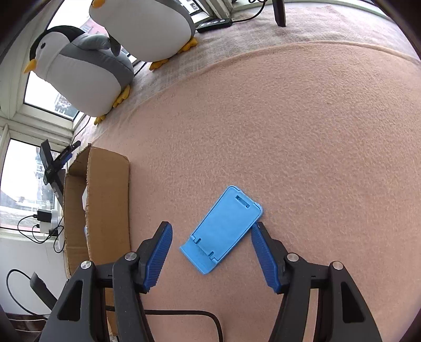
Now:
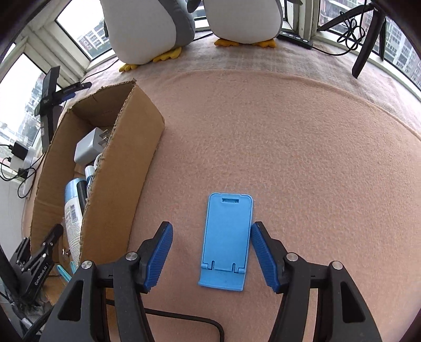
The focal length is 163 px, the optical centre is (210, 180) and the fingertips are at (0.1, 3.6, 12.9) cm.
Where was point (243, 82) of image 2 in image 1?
[171, 97]
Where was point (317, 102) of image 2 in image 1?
[236, 79]
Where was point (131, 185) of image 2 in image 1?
[117, 214]
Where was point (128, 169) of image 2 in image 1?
[109, 205]
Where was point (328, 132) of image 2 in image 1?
[252, 104]
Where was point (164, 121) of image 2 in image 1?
[127, 158]
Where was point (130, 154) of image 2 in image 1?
[106, 194]
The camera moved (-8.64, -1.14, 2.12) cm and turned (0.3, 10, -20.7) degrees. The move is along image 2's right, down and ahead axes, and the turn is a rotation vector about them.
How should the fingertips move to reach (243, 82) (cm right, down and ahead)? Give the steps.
Match in image 1: (171, 97)
Lens distortion: too large to triangulate
Depth ≈ 18.1 cm
Right of the camera ≈ 4.2 cm
Down from the camera ≈ -12.6 cm
Offset = (right, down, depth) − fingertips = (4.2, -12.6, 18.1) − (0.1, 3.6, 12.9) = (4.1, -16.2, 5.2) cm
Would the fingertips close on that exact spot? no
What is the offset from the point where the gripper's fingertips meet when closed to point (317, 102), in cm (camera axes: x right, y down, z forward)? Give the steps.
Match in image 1: (236, 79)
Lens distortion: too large to triangulate
Depth ≈ 15.0 cm
Right of the camera ≈ 13.0 cm
Down from the camera ≈ -9.4 cm
Offset = (right, down, depth) − fingertips = (13.0, -9.4, 15.0) − (0.1, 3.6, 12.9) = (12.9, -13.0, 2.1) cm
Would the fingertips close on that exact spot? no
